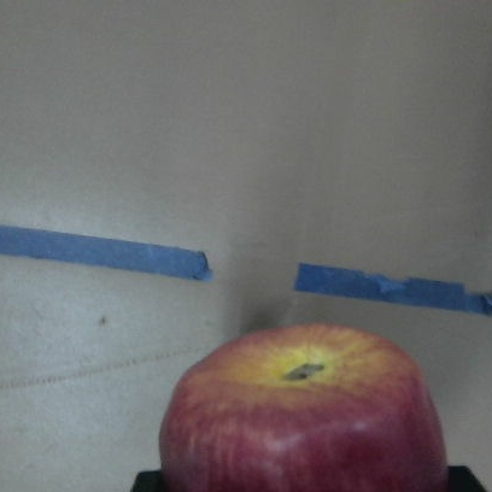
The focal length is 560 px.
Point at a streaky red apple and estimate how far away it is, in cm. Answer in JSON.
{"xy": [303, 461], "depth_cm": 12.2}
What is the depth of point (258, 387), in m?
0.140
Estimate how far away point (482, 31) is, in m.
0.177
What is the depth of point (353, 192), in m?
0.187
